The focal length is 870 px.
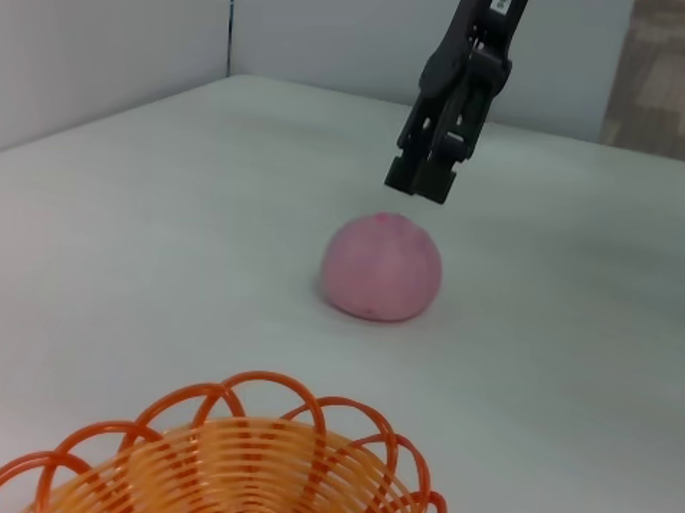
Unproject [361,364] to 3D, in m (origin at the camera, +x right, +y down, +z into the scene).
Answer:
(0.009, 0.049, 0.397)

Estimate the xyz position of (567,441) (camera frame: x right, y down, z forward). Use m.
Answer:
(0.092, 0.076, 0.358)

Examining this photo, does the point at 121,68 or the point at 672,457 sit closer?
the point at 672,457

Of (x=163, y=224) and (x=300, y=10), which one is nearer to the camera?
(x=163, y=224)

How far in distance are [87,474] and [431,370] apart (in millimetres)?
181

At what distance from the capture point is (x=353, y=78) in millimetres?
830

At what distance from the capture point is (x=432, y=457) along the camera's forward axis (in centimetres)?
33.9

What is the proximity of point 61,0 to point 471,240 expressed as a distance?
331mm

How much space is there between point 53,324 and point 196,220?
141 mm

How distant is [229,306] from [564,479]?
0.598 ft

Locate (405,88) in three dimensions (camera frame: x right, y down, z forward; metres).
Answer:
(0.058, -0.156, 0.819)

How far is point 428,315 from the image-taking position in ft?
1.46

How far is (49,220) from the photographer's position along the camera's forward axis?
1.657 ft

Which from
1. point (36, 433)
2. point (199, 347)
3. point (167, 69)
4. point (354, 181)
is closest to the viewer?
point (36, 433)

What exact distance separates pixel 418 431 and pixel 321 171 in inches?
11.99

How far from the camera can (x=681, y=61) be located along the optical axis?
320.7 centimetres

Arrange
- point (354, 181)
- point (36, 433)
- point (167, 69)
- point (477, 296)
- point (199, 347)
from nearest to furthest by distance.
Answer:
point (36, 433) → point (199, 347) → point (477, 296) → point (354, 181) → point (167, 69)

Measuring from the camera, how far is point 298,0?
819 millimetres

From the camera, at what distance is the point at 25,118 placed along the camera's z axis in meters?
0.61

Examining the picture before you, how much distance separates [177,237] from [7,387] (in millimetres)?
163

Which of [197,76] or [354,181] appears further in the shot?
[197,76]

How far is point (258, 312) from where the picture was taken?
43.1 cm

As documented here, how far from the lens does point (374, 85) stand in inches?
32.55
